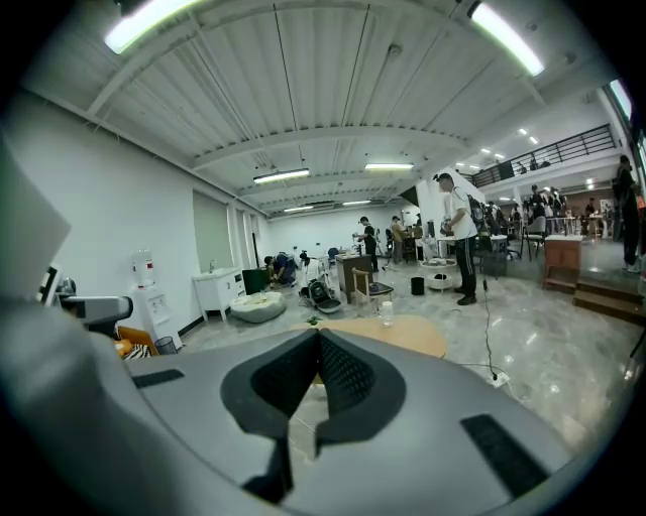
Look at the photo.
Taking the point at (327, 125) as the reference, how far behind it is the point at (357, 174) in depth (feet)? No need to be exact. 6
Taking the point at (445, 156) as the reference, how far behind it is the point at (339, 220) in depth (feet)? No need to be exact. 8
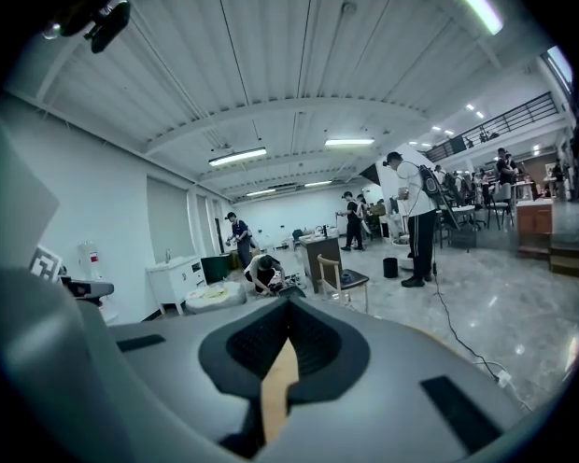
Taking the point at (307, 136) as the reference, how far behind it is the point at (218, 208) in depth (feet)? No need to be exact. 7
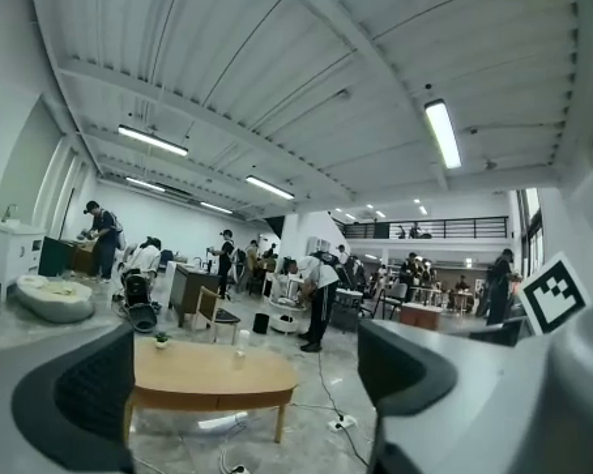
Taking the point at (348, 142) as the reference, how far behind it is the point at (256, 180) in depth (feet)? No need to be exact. 3
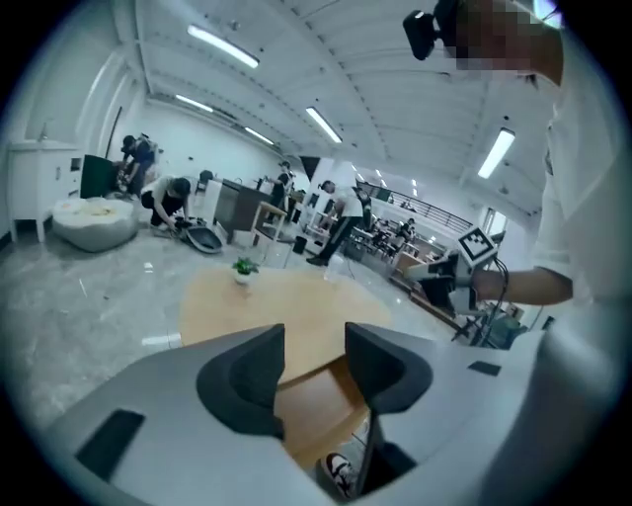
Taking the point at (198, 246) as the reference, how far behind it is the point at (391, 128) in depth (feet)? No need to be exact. 3
